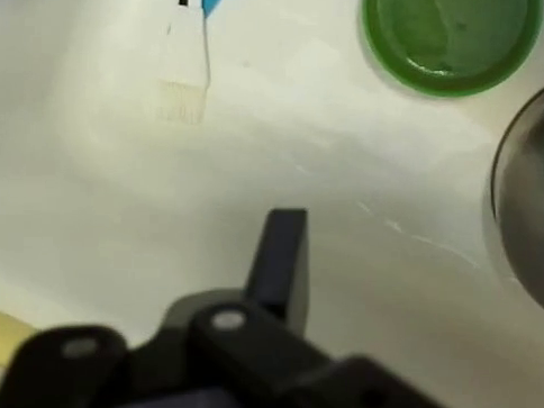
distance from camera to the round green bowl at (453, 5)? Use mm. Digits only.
574

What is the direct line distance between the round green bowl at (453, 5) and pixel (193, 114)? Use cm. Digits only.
21.9

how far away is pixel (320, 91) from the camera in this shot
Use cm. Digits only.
62.6

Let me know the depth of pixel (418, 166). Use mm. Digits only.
625

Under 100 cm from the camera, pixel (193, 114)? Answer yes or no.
yes

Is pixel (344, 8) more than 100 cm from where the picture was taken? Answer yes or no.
no

